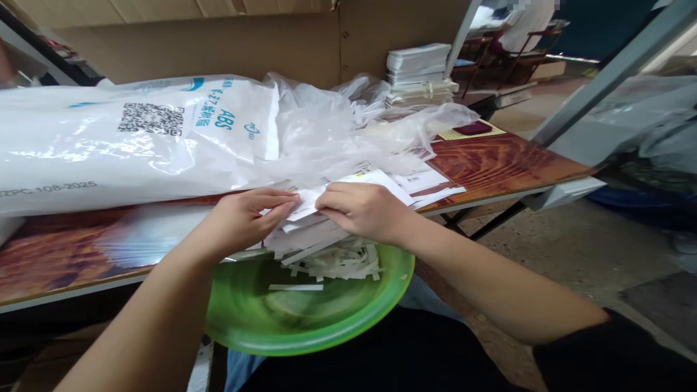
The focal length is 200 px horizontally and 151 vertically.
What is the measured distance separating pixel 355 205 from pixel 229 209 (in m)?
0.129

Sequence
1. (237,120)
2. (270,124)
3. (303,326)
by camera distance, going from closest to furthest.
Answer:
(303,326), (237,120), (270,124)

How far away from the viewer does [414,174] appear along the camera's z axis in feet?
1.284

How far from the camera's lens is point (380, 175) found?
0.365m

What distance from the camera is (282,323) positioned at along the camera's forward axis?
0.308 meters

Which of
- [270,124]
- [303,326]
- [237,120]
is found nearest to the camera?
[303,326]

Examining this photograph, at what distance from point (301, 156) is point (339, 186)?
15.3 cm

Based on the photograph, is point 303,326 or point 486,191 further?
point 486,191

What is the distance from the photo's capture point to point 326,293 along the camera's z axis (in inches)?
14.14

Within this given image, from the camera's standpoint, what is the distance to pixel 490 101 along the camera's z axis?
78.0 centimetres

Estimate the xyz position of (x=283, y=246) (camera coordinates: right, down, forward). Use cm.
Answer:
(-9.4, 9.5, 27.8)

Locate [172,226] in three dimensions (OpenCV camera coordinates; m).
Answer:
(-0.290, 0.067, 0.311)

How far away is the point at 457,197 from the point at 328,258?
29.1 centimetres

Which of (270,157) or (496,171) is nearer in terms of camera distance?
(270,157)

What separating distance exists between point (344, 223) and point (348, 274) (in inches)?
9.31

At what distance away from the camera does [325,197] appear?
203 millimetres

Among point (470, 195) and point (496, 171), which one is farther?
point (496, 171)

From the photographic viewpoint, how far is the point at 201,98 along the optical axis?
33.8 cm

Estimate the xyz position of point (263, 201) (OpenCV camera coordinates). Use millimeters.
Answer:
(-99, 9, 225)

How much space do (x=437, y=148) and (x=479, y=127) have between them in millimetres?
166

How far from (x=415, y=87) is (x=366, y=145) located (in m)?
0.381

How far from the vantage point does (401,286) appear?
24.8 cm

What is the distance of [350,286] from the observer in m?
0.366
